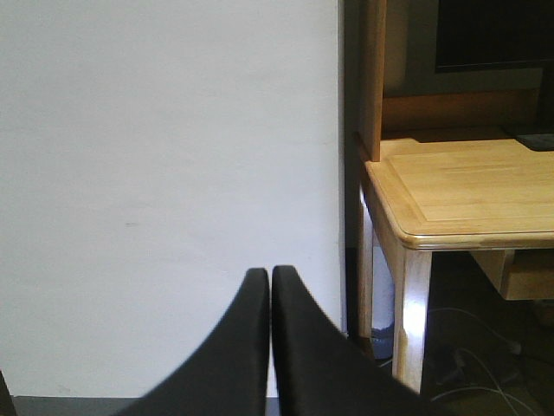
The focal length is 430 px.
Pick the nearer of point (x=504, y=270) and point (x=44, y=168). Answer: point (x=504, y=270)
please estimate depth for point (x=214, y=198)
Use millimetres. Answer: approximately 877 mm
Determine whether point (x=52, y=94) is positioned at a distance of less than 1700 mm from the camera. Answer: yes
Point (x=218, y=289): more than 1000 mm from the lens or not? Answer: no
